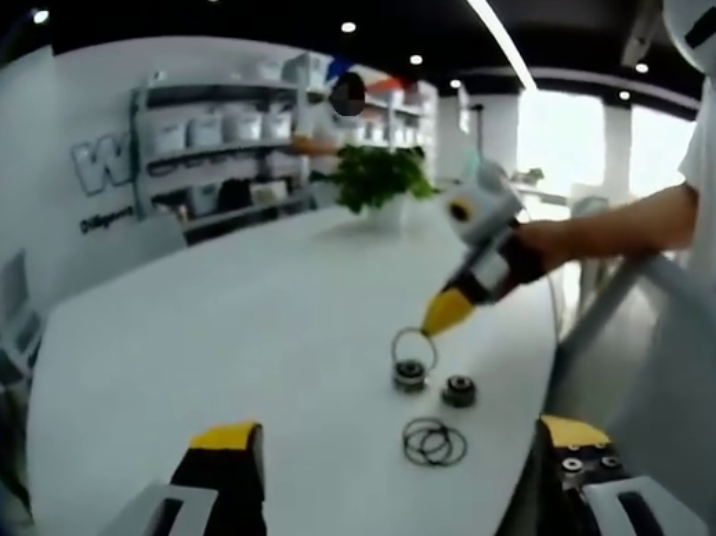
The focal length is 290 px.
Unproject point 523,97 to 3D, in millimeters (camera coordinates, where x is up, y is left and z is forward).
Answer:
(3104, -2777, 3964)

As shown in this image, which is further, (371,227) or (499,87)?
(499,87)

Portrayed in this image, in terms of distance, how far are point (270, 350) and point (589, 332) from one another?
17.31 inches

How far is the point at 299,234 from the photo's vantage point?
1045 mm

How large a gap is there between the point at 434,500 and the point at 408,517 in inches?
1.05

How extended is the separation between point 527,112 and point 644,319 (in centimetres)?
541.2

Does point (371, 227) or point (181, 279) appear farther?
point (371, 227)

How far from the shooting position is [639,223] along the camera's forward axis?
0.727ft

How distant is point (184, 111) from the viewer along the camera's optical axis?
6.685 ft

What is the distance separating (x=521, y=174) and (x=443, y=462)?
454.5 cm

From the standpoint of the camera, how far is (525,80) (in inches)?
133.83

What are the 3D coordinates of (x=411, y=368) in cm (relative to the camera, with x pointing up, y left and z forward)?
(-11.3, -5.9, 31.5)

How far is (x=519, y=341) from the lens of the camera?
36.5 centimetres

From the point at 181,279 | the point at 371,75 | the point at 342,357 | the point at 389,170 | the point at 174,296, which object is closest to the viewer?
the point at 342,357

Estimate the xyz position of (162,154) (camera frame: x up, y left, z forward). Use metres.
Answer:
(0.802, 1.376, 1.607)

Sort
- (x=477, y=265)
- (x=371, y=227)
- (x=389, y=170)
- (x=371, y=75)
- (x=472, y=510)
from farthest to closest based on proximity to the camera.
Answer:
(x=371, y=75)
(x=371, y=227)
(x=389, y=170)
(x=477, y=265)
(x=472, y=510)

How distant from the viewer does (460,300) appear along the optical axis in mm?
249

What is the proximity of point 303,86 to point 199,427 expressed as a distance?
2.760 meters

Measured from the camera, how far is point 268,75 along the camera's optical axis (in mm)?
2063

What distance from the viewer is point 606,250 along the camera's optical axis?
0.253m

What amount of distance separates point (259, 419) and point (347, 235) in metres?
0.746

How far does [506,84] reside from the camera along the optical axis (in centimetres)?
406.6

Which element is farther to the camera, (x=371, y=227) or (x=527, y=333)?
(x=371, y=227)
